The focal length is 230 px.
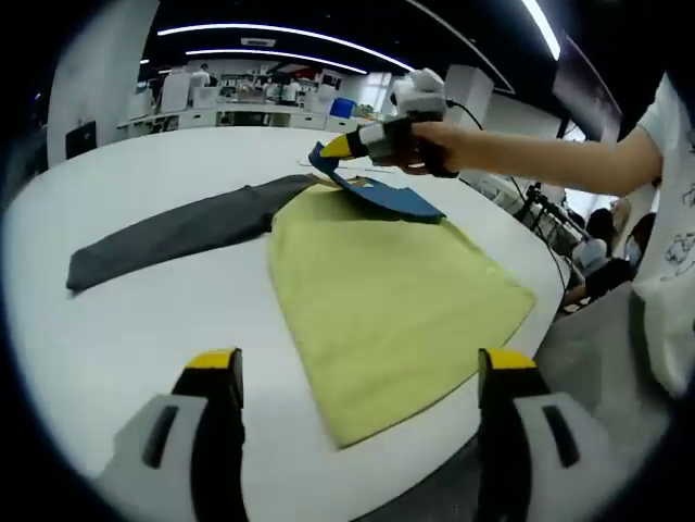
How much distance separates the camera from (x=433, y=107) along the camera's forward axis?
248mm

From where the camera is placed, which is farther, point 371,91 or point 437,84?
point 371,91

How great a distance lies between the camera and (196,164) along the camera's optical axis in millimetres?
399

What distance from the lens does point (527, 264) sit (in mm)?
423

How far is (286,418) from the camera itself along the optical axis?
0.397 ft

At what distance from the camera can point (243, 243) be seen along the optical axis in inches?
9.73

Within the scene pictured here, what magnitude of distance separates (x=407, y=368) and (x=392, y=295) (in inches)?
3.36

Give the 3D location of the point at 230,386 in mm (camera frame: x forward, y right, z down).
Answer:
(70, -51, 52)

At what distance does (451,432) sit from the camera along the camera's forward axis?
0.132 m

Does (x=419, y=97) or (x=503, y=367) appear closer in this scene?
(x=503, y=367)

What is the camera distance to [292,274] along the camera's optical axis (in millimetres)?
227

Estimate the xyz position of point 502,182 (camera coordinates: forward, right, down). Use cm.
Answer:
(195.2, 148.4, -75.5)

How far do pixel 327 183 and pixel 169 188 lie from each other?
1.027 ft

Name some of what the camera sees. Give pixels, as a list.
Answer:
- white table (119, 327)

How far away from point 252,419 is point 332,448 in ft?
0.187

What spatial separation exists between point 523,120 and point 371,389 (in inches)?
224.78

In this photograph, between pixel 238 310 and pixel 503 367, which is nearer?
pixel 503 367

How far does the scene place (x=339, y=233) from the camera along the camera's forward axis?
308mm
